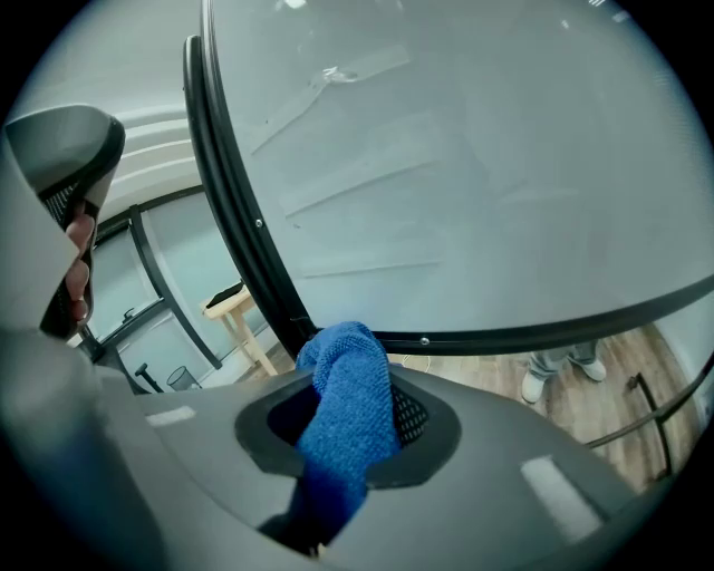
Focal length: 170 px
Input: the depth at the point at 219,236, in millimetres?
Output: 1294 mm
Input: Where in the image do you see the blue cloth, and how far from the camera (in millimetres)?
Output: 347,368, 76 mm
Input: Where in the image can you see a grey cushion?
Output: I can't spot any grey cushion.
